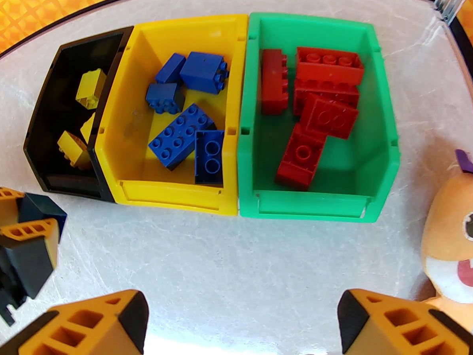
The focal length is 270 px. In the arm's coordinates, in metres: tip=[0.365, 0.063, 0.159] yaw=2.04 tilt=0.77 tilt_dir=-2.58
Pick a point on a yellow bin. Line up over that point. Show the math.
Yellow bin: pixel (220, 37)
Spot straight below the gripper: (253, 266)
Error right in the image: about -0.026 m
Error up in the image: about 0.213 m
Image right, in the arm's axes = (cos(yaw), sin(yaw)) = (cos(2.04), sin(2.04)) = (-0.452, 0.892)
Image up, in the arm's axes = (-sin(yaw), cos(yaw)) = (-0.892, -0.452)
Move = error right * image right + error up * image up = -0.026 * (-0.452, 0.892) + 0.213 * (-0.892, -0.452) = (-0.178, -0.119) m
Goal = tip + move = (0.365, 0.063) + (-0.178, -0.119) = (0.187, -0.056) m
Distance to move = sqrt((-0.178)^2 + (-0.119)^2) = 0.214 m
Lined up before the move (within 0.02 m)? 0.214 >= 0.02, so no
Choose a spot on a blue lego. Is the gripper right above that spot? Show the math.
Blue lego: pixel (174, 143)
Spot straight below the gripper: (253, 266)
Error right in the image: about -0.073 m
Error up in the image: about 0.115 m
Image right, in the arm's axes = (cos(yaw), sin(yaw)) = (cos(2.04), sin(2.04)) = (-0.452, 0.892)
Image up, in the arm's axes = (-sin(yaw), cos(yaw)) = (-0.892, -0.452)
Move = error right * image right + error up * image up = -0.073 * (-0.452, 0.892) + 0.115 * (-0.892, -0.452) = (-0.070, -0.117) m
Goal = tip + move = (0.365, 0.063) + (-0.070, -0.117) = (0.295, -0.054) m
Distance to move = sqrt((-0.070)^2 + (-0.117)^2) = 0.136 m
Lined up (within 0.02 m)? 0.136 >= 0.02, so no
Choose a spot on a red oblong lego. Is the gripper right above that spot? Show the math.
Red oblong lego: pixel (315, 64)
Spot straight below the gripper: (253, 266)
Error right in the image: about 0.062 m
Error up in the image: about 0.171 m
Image right, in the arm's axes = (cos(yaw), sin(yaw)) = (cos(2.04), sin(2.04)) = (-0.452, 0.892)
Image up, in the arm's axes = (-sin(yaw), cos(yaw)) = (-0.892, -0.452)
Move = error right * image right + error up * image up = 0.062 * (-0.452, 0.892) + 0.171 * (-0.892, -0.452) = (-0.181, -0.022) m
Goal = tip + move = (0.365, 0.063) + (-0.181, -0.022) = (0.184, 0.041) m
Distance to move = sqrt((-0.181)^2 + (-0.022)^2) = 0.182 m
Lined up (within 0.02 m)? 0.182 >= 0.02, so no
